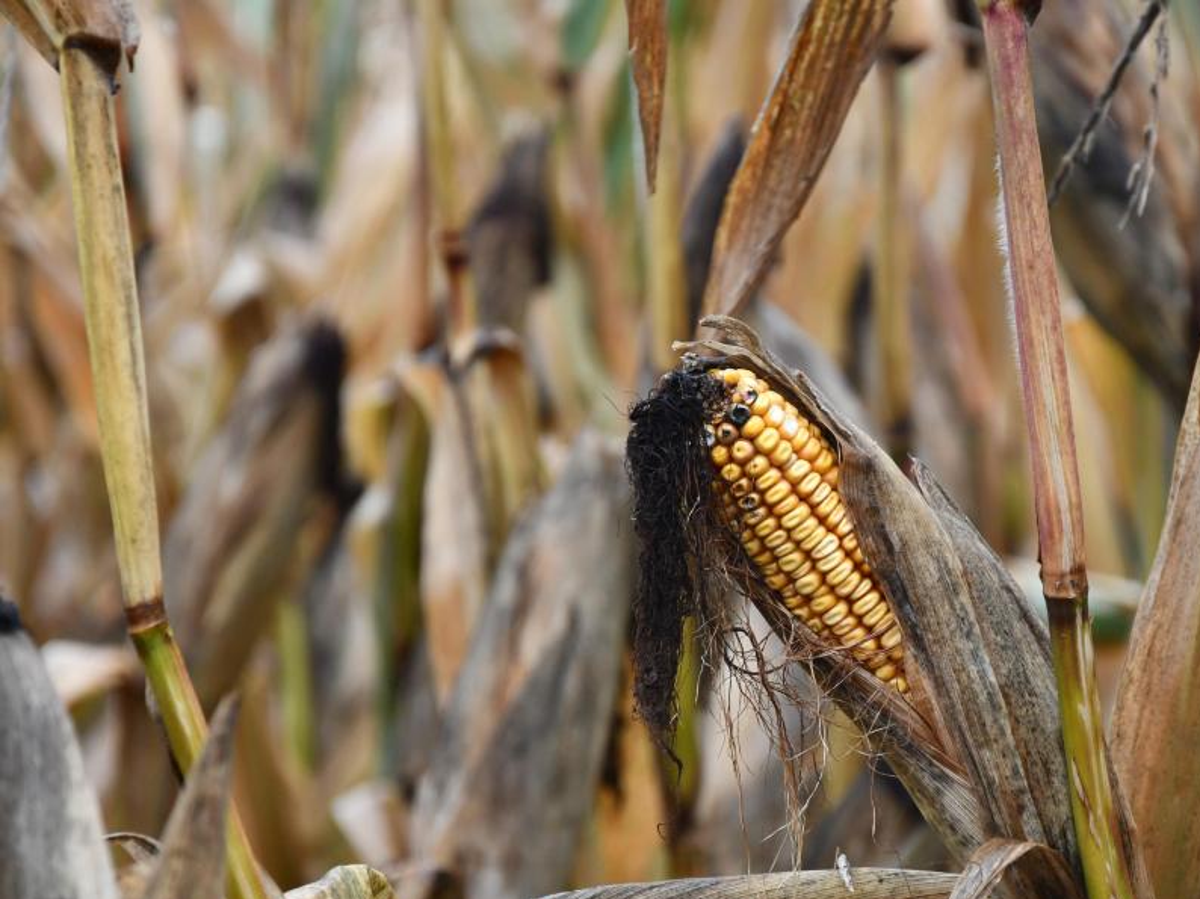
Judging by eye, the papery husk at <943, 645> is 75 cm from the camera.
The distance between the camera and the corn cob at <797, 522> comes out to 76 cm.
From where the picture was taken, the yellow-green stalk at <133, 457> is about 72 cm away.
The image puts point <656, 695> at a depth of 81 cm.
The estimated depth of point <1057, 725> from the camera is 74 cm.
Along the camera's viewing axis, point <974, 624> is 75 cm out.
